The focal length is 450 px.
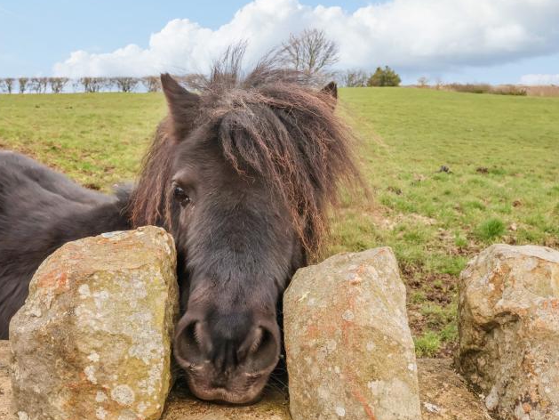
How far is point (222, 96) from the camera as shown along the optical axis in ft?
10.2

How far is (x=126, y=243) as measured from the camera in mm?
2123

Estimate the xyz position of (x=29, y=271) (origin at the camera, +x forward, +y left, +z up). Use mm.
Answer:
(3590, 1997, -494)

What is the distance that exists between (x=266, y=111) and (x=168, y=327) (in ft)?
4.81

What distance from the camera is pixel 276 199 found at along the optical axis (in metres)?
2.53

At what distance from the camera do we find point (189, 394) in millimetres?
2151

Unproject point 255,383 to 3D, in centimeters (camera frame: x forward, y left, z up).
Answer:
(190, 10, -72)

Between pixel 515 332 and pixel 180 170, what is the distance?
1917 mm

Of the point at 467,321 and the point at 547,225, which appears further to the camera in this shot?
the point at 547,225

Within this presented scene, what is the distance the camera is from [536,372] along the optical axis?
193 centimetres

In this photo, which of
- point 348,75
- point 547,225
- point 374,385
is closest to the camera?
point 374,385

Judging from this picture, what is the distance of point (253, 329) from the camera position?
1.86m

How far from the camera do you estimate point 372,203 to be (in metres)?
3.62

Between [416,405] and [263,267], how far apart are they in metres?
0.89

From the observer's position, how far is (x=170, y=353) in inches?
77.9

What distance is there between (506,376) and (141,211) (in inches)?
104

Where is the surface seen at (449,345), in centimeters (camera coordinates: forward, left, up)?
(466, -173, -139)

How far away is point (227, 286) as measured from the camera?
6.60ft

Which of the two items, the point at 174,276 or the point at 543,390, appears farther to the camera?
the point at 174,276

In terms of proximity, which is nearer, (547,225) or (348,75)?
(547,225)

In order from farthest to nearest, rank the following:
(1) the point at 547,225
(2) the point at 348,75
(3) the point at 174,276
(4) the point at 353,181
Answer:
(2) the point at 348,75, (1) the point at 547,225, (4) the point at 353,181, (3) the point at 174,276

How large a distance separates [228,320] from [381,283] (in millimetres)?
724

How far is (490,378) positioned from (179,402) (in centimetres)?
149
